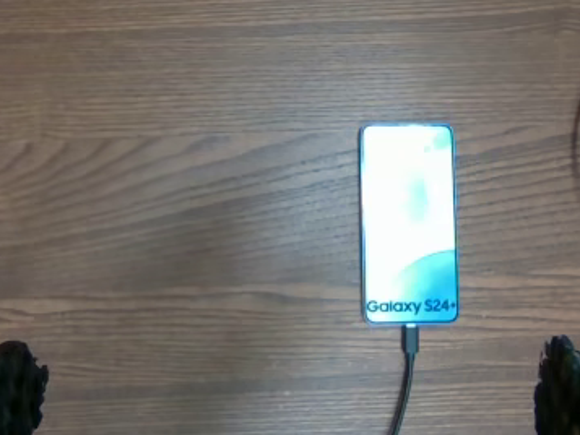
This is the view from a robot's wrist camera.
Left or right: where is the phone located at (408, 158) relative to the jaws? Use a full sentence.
The side of the gripper that the phone located at (408, 158) is on is the right.
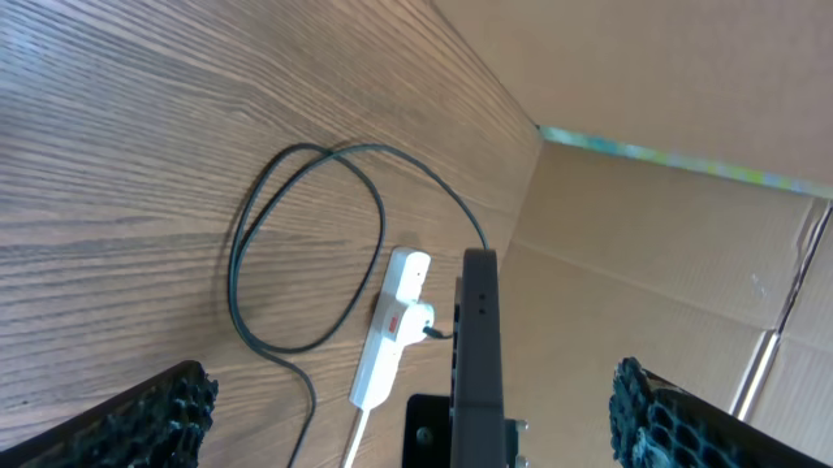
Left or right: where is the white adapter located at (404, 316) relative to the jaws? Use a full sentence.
The side of the gripper that the white adapter located at (404, 316) is on is the left.
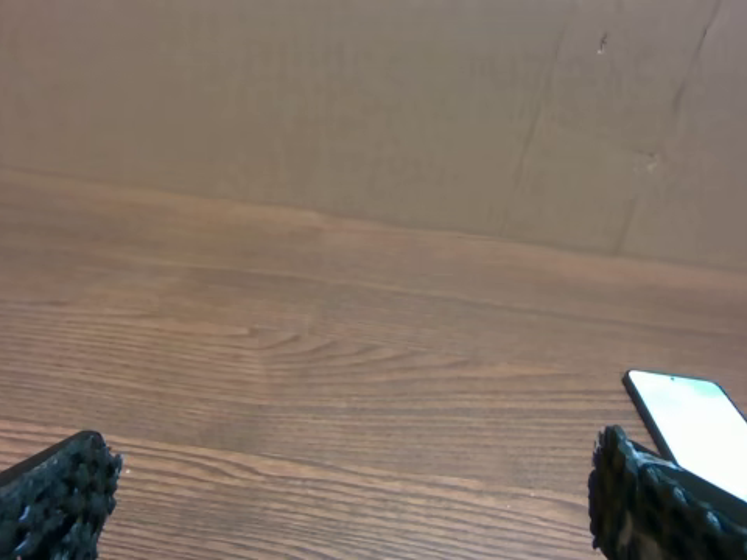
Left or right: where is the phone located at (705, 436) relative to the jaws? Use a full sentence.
The side of the gripper that the phone located at (705, 436) is on is the right.
